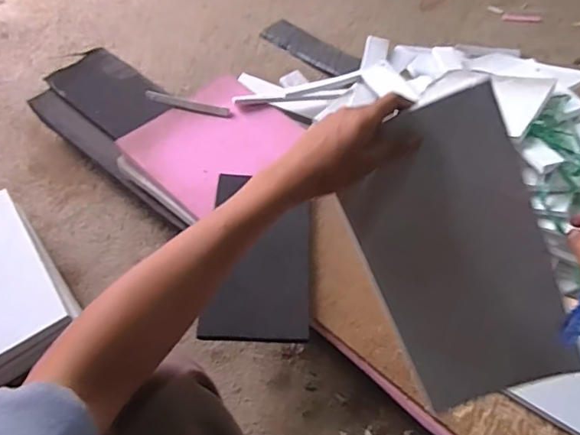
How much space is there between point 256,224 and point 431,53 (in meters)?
0.880

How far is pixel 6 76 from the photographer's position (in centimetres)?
114.4

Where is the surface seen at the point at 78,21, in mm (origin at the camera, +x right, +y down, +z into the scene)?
(-517, -478, 1262)

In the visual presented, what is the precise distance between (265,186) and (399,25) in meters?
0.997

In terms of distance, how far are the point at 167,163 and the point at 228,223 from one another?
0.545m

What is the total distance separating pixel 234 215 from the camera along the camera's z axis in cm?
37.9

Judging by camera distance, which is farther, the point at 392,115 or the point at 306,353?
the point at 306,353

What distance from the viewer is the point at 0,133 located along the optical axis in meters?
1.071

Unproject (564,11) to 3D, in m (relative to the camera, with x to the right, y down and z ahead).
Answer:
(0.661, -0.496, 1.261)

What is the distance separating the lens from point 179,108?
0.947 meters

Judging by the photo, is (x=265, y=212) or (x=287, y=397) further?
(x=287, y=397)

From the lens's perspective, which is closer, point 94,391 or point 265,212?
point 94,391

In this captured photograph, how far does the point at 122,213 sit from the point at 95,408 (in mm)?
673

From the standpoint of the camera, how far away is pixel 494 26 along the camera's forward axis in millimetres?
1248

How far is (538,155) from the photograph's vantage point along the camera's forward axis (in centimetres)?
73.6

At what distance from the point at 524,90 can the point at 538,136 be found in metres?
0.110

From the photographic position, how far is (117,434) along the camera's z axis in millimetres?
357

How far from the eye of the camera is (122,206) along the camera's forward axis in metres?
0.953

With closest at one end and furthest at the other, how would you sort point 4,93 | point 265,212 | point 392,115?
point 265,212
point 392,115
point 4,93

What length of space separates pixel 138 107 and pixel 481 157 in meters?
0.744

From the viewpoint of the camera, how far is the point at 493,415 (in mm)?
666

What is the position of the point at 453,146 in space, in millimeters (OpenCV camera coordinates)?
(137, -60, 440)

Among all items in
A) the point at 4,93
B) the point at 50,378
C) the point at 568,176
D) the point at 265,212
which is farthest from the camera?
the point at 4,93
